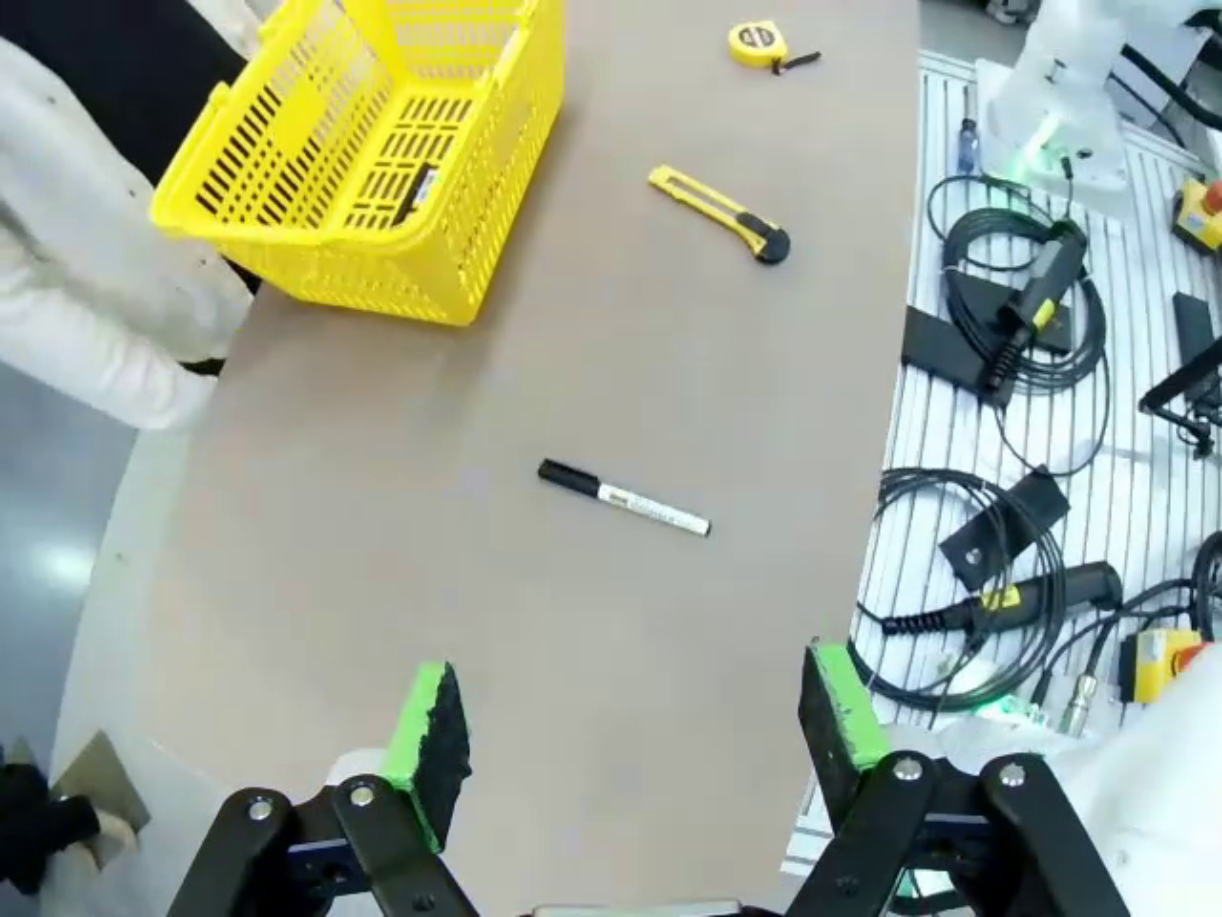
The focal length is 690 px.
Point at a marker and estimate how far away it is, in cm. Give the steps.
Pixel: (623, 503)
Edge pixels: (540, 467), (708, 528)
Size in pixels = √((708 - 540)² + (528 - 467)²) = 179 px
Actual size ≈ 13.5 cm
Distance from the camera = focal length × actual size / size in pixels = 690 × 13.5 / 179 = 52.0 cm
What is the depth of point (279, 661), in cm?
51.1
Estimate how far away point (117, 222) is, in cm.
48.1
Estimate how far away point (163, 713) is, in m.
0.508
